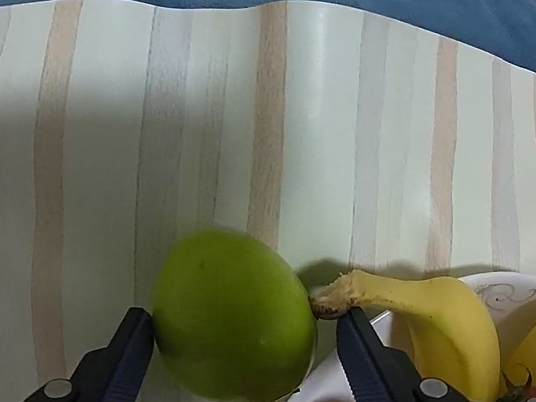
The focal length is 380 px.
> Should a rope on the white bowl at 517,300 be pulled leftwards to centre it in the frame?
Yes.
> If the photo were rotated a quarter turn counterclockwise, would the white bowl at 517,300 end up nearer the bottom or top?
Top.
